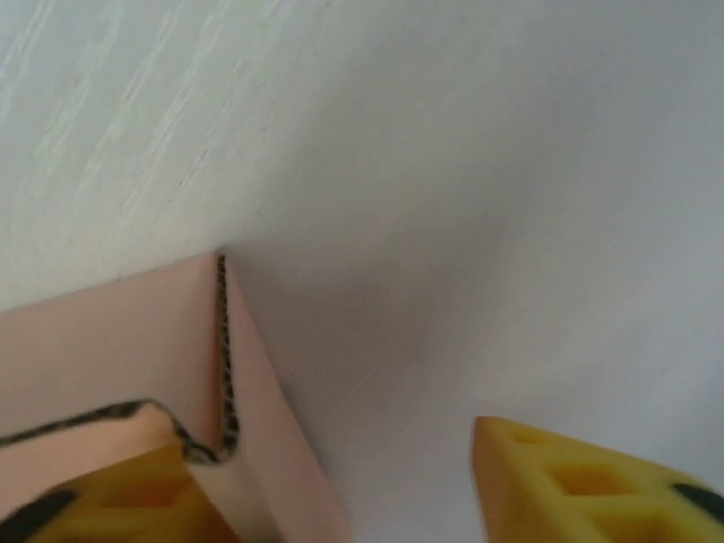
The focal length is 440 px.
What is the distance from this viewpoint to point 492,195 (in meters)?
0.079

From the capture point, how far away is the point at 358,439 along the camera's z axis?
10.3 centimetres

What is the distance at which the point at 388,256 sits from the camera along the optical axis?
0.080 metres

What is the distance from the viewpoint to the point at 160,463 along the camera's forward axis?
72mm

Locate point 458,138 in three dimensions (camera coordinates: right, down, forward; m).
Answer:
(0.015, -0.022, 0.072)

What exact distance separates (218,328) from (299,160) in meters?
0.028

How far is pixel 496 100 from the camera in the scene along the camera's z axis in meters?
0.070

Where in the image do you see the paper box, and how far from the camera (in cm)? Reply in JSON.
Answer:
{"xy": [102, 339], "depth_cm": 5.5}

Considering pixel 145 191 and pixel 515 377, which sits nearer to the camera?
pixel 145 191

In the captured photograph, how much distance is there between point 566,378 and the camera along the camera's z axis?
0.111 m

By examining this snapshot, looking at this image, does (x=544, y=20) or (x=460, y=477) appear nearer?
(x=544, y=20)

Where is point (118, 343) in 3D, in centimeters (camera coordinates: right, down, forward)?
(-3.0, 0.9, 5.4)

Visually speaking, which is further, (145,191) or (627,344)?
(627,344)

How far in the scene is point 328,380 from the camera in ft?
0.300

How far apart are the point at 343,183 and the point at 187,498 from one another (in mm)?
52

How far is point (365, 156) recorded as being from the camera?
0.070 m

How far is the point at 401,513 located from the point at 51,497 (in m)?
0.089
